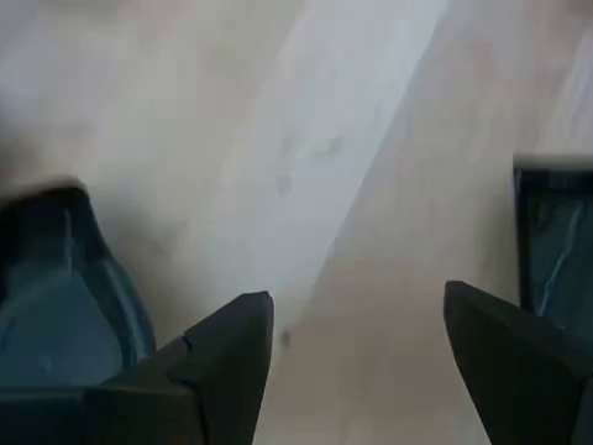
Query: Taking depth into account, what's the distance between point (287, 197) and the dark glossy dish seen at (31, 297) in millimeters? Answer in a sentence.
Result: Measured in 3D, the distance from point (287, 197) to the dark glossy dish seen at (31, 297) is 75 millimetres.
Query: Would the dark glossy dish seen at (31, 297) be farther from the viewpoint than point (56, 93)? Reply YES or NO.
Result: NO.
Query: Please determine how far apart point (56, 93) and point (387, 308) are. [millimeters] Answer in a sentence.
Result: The direct distance between point (56, 93) and point (387, 308) works out to 135 millimetres.
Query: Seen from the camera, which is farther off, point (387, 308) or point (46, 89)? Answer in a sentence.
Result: As for point (387, 308) and point (46, 89), the farther away is point (46, 89).
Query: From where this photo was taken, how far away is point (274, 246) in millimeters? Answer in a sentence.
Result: Measured from the camera, point (274, 246) is 127 millimetres away.
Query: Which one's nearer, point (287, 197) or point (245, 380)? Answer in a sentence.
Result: The nearer to the camera, of point (287, 197) and point (245, 380), is point (245, 380).
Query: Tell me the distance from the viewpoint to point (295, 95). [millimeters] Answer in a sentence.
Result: The estimated depth of point (295, 95) from the camera is 135 millimetres.
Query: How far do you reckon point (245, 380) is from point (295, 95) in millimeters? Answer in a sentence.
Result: The distance from point (245, 380) to point (295, 95) is 93 millimetres.
